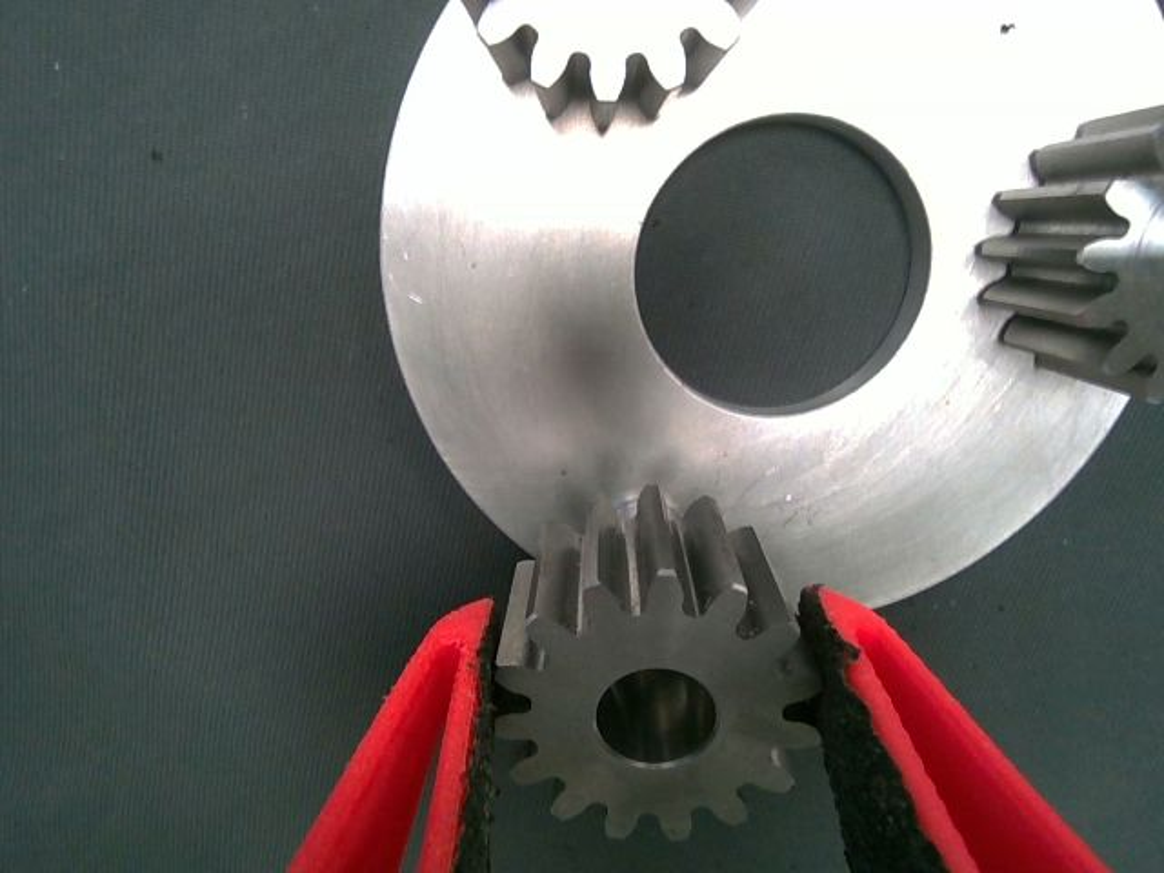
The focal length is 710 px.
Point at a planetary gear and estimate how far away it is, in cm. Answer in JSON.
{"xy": [657, 659], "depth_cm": 8.4}
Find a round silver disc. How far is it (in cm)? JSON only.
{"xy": [879, 486], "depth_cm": 13.2}
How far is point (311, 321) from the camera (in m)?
0.128
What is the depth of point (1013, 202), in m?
0.111
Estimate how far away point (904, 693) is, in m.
0.075
